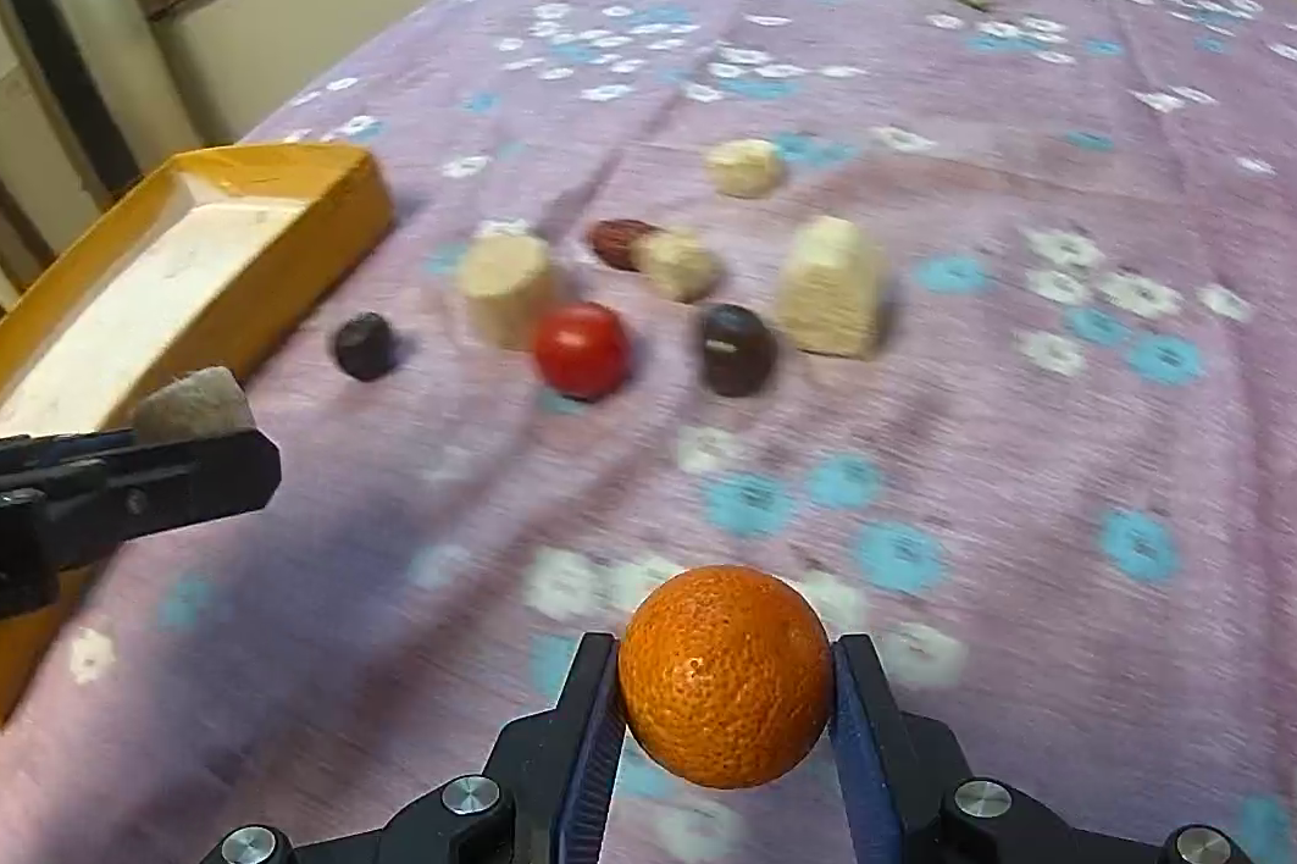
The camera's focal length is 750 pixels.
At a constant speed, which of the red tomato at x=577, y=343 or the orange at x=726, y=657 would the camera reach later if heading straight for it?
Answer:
The red tomato
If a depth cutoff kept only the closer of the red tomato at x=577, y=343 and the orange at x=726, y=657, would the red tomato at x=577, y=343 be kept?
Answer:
No
